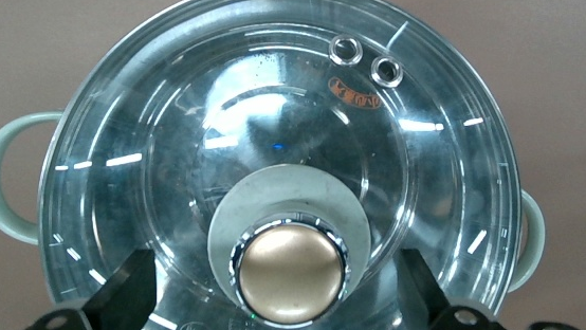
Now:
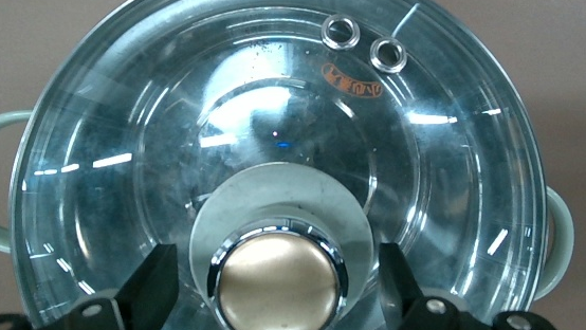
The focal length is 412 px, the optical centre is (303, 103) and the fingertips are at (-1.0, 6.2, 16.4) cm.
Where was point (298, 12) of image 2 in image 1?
[302, 27]
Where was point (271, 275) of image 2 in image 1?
[285, 261]
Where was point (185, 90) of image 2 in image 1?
[191, 95]
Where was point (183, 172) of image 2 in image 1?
[188, 171]
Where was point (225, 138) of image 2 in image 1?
[231, 139]
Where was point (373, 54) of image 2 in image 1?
[374, 70]
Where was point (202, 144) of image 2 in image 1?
[207, 145]
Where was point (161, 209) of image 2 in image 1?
[167, 206]
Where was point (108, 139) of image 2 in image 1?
[122, 139]
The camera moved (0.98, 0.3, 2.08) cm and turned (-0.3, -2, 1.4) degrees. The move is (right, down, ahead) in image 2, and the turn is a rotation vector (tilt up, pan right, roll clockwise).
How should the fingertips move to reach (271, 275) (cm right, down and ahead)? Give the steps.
Same point in image 1: (285, 261)
Lens distortion: small
With the camera's turn undone = (285, 261) rotated by (0.3, 2, -1.4) degrees = (303, 259)
Parallax in x = 303 - 271 = 32 px
Pixels from centre = 303 - 303 = 0 px
Depth = (focal length * move right - pixels from centre * move ahead) / parallax = (412 * 0.98 - 0 * 2.08) / 32 = (403.76 - 0) / 32 = 403.76 / 32 = 12.6 cm
Right of the camera = (x - centre x) * depth / focal length = (271 - 303) * 12.6 / 412 = -1.0 cm
Down from the camera = (y - centre y) * depth / focal length = (275 - 103) * 12.6 / 412 = 5.3 cm
From the fingertips = (right, down, depth) - fingertips = (-1.0, 5.3, 12.6) - (-1.0, 6.2, 16.4) = (0.0, -0.9, -3.8) cm
Between the fingers? maybe
